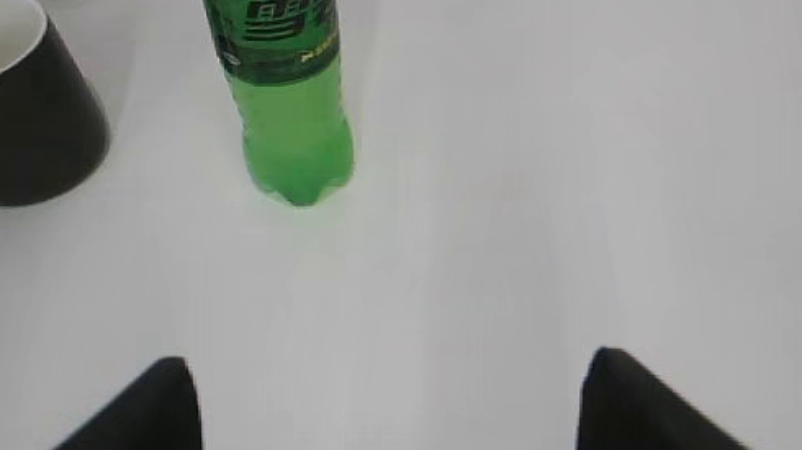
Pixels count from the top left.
The forward distance from the fingertips along the gripper's axis to the uncapped sprite is 257 mm.
Aligning the claw with the uncapped sprite in the gripper frame takes 46 mm left and 10 mm up.
